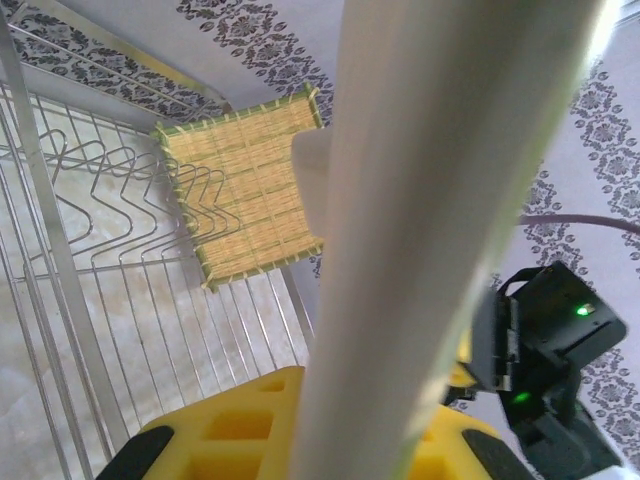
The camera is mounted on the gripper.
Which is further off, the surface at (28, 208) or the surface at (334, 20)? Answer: the surface at (334, 20)
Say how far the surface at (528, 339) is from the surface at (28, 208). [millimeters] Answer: 424 millimetres
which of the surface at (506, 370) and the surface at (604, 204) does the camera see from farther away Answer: the surface at (604, 204)
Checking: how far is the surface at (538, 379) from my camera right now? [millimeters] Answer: 304 millimetres
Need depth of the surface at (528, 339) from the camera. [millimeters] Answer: 296 millimetres
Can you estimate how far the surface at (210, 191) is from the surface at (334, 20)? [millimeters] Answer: 249 millimetres
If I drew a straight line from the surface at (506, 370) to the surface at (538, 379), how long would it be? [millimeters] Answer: 83 millimetres
